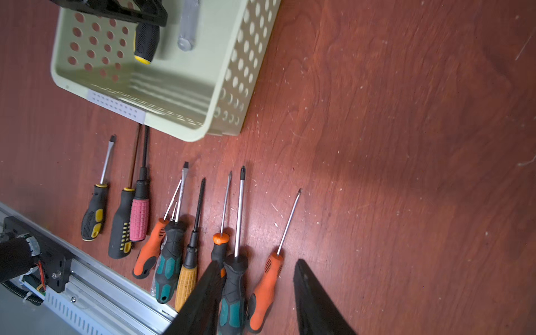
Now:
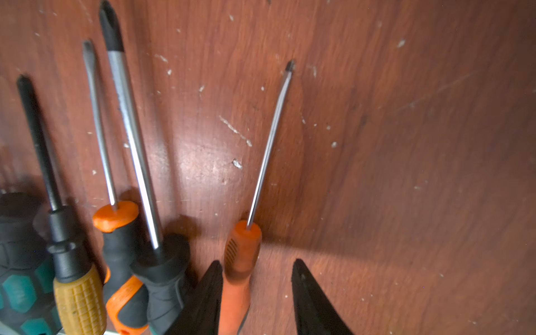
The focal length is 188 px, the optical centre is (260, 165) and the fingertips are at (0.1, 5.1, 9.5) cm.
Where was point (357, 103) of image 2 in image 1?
[326, 208]
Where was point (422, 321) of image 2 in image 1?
out of view
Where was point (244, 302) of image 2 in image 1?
[271, 296]
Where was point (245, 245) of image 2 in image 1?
[275, 263]
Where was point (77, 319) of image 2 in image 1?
[185, 291]
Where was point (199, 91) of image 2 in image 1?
[265, 193]
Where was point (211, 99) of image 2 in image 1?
[269, 196]
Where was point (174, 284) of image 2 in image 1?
[240, 277]
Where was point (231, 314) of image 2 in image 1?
[264, 301]
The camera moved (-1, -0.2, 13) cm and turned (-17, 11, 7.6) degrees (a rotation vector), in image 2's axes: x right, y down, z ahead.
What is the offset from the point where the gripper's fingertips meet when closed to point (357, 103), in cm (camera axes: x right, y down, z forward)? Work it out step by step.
Same point in image 1: (326, 208)
Lens distortion: small
Corrected for the turn = (326, 208) rotated by (17, -11, -7.6) degrees = (288, 145)
Shift in x = 288 - 357 = -69 px
Pixels from centre = 288 - 260 = 28 px
Depth = (focal length * move right - pixels from centre * move ahead) / shift = (188 * (-1) - 28 * 13) / (-69) = (-188 - 364) / (-69) = -552 / (-69) = 8.0 cm
Right of the camera ≈ 4.1 cm
Down from the camera ≈ -2.4 cm
Offset = (right, down, depth) - fingertips = (4.1, -2.4, 8.0) - (0.1, 5.1, 9.5) = (4.0, -7.5, -1.5) cm
Would the fingertips close on that exact spot? no
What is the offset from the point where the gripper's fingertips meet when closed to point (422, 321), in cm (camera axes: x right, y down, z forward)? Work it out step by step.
Same point in image 1: out of view, so can't triangulate
Depth ≈ 11.9 cm
Right of the camera ≈ 10.3 cm
Down from the camera ≈ 9.2 cm
Offset = (right, down, depth) - fingertips = (10.3, 9.2, 11.9) - (0.1, 5.1, 9.5) = (10.2, 4.1, 2.4) cm
Would the fingertips close on that exact spot? no
